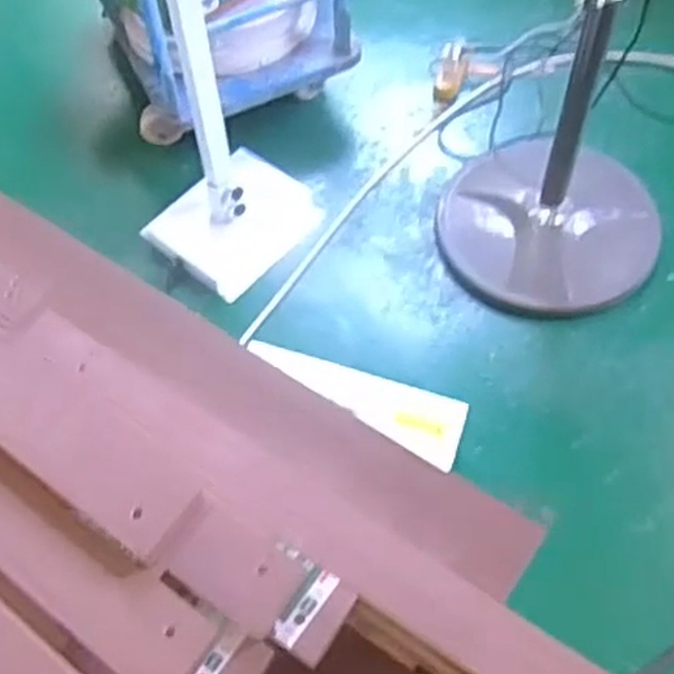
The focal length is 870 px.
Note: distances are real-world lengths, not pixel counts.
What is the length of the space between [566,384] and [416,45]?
114.2 cm

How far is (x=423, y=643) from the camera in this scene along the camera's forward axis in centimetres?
63.7

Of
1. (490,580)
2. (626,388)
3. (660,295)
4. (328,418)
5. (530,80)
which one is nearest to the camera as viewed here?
(490,580)

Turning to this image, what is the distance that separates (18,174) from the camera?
2.129 metres

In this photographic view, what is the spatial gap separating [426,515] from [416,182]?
1.408 metres

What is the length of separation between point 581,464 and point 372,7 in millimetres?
1485

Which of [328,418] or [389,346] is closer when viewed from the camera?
[328,418]

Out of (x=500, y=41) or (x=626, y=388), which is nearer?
(x=626, y=388)

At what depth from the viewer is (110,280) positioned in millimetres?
943

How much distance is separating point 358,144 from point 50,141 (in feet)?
2.724

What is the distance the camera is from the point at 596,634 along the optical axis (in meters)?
1.606

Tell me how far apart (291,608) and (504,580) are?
18.0 centimetres

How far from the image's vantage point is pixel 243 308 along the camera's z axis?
1.849 m

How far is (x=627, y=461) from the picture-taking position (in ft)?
5.523

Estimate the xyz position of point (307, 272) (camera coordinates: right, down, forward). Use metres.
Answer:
(-0.068, -0.144, 1.915)

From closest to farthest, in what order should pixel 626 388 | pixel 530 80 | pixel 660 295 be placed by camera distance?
1. pixel 626 388
2. pixel 660 295
3. pixel 530 80

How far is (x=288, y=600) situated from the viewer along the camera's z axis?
0.631 metres

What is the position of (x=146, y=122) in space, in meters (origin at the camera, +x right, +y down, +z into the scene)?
(-0.463, -0.524, 2.063)

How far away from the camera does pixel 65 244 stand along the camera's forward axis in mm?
947

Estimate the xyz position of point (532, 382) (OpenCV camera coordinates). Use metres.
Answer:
(0.371, 0.085, 1.744)

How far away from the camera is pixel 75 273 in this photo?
3.097 feet

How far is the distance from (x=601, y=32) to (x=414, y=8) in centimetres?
109.9

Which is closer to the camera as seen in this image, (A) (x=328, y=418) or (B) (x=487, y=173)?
(A) (x=328, y=418)
